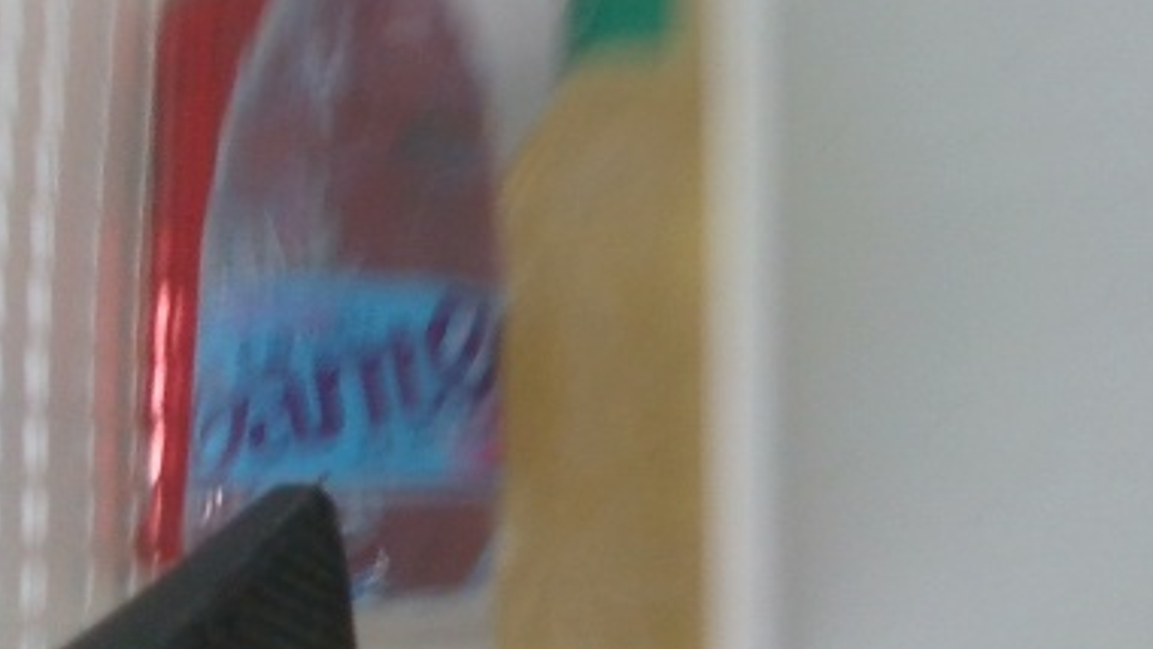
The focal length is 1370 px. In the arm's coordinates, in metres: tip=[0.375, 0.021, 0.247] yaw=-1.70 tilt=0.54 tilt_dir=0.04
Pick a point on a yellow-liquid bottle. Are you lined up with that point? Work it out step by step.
Yellow-liquid bottle: pixel (608, 404)
Where the gripper would land: (846, 496)
Gap right in the picture ≈ -0.045 m
Gap up in the picture ≈ 0.022 m
Picture right, in the arm's axes = (cos(yaw), sin(yaw)) = (cos(-1.70), sin(-1.70)) = (-0.129, -0.992)
Picture up, in the arm's axes = (-sin(yaw), cos(yaw)) = (0.992, -0.129)
Move = gap right × picture right + gap up × picture up = -0.045 × (-0.129, -0.992) + 0.022 × (0.992, -0.129) = (0.028, 0.042) m
Target = tip + move = (0.375, 0.021) + (0.028, 0.042) = (0.403, 0.063) m
Length of the move = √(0.028² + 0.042²) = 0.050 m
Lined up (within 0.02 m)? 0.050 ≥ 0.02, so no
